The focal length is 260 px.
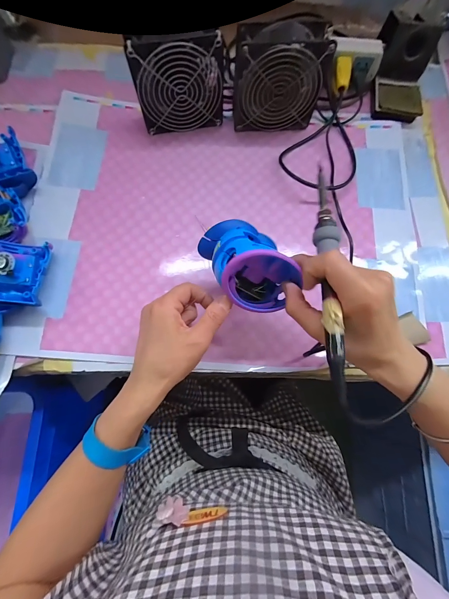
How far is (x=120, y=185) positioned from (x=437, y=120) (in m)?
0.528

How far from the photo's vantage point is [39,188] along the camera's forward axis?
38.2 centimetres

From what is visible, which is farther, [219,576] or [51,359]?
[51,359]

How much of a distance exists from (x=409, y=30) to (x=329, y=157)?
202 millimetres

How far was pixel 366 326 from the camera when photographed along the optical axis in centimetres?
20.2

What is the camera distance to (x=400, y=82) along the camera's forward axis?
1.425ft

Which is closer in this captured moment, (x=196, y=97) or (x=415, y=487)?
(x=196, y=97)

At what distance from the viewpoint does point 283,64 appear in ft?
1.099

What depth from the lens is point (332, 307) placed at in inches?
8.02

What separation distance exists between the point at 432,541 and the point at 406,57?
95.5 cm

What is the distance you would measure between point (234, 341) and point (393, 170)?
0.362m

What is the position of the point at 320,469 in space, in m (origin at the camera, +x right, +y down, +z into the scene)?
(0.156, 0.275, 0.429)

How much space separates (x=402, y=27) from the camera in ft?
1.276

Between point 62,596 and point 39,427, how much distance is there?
0.287 meters

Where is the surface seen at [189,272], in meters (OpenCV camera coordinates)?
(-0.047, -0.036, 0.355)

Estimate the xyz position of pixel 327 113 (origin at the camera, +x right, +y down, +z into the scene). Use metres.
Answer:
(0.166, -0.299, 0.425)

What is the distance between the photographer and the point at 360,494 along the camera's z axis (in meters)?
0.861

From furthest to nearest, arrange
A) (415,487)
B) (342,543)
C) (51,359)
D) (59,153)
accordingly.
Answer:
(415,487) > (59,153) > (51,359) > (342,543)

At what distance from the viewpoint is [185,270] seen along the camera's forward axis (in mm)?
357

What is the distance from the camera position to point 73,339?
33.0cm

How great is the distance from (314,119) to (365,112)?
0.310 feet

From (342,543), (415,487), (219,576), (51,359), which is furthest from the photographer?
(415,487)

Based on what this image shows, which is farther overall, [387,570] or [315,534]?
[315,534]
